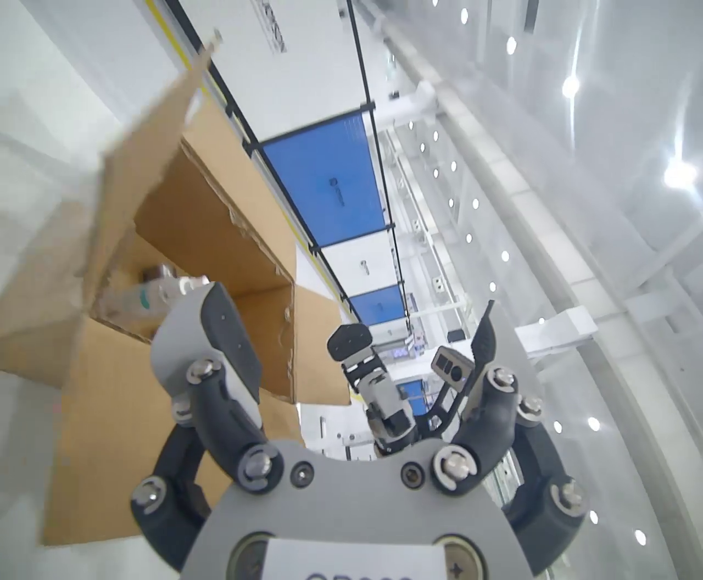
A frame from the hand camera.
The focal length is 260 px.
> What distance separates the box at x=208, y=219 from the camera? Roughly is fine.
372 millimeters, roughly.
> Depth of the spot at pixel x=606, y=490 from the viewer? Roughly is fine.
The depth is 4226 millimeters.
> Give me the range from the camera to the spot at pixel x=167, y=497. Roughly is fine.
The depth is 63 millimeters.
